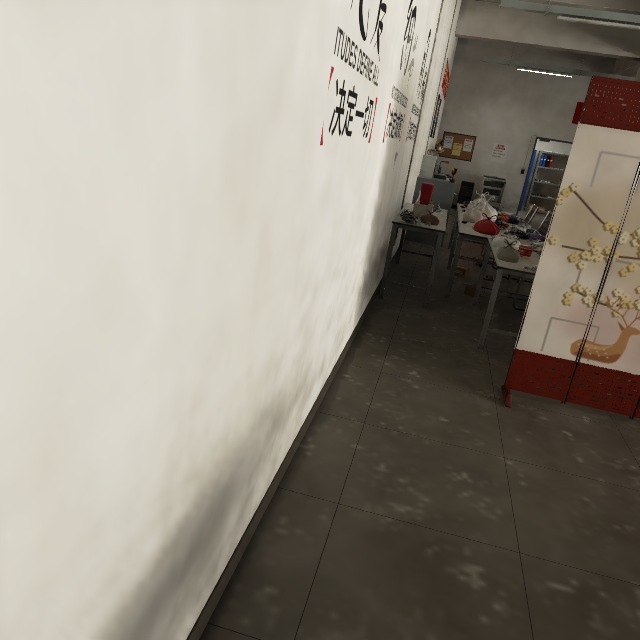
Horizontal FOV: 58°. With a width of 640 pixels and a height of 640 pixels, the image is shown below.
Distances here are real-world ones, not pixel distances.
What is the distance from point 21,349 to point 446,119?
599.09 inches

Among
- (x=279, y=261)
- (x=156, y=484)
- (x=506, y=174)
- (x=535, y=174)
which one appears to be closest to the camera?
(x=156, y=484)

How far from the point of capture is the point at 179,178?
101.6 centimetres

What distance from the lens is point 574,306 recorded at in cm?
372.0

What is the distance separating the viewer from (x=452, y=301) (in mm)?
6210

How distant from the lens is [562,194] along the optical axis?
3545 mm

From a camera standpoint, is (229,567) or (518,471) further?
(518,471)

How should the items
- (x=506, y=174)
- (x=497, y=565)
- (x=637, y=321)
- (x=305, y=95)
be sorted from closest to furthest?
1. (x=305, y=95)
2. (x=497, y=565)
3. (x=637, y=321)
4. (x=506, y=174)

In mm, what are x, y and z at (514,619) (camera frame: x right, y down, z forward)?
(711, 1095, 2101)

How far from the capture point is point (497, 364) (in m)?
4.59

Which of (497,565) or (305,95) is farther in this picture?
(497,565)

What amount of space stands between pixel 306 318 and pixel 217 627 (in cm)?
120.9

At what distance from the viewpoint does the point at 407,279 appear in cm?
684.9

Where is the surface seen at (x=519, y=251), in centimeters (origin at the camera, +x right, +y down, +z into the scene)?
(178.4, -61.3, 513.9)

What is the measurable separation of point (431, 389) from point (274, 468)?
5.674 ft

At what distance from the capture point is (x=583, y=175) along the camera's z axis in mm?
3492

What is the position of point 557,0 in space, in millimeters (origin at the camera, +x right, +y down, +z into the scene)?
(3684, -4956, 8912)

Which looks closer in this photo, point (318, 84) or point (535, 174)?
point (318, 84)

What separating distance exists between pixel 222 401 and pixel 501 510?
1.77m

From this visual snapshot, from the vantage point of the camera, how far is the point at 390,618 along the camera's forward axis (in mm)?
2018

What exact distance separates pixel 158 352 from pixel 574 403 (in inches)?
137.94

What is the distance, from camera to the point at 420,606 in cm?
209.1

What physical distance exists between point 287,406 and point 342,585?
74.2 cm
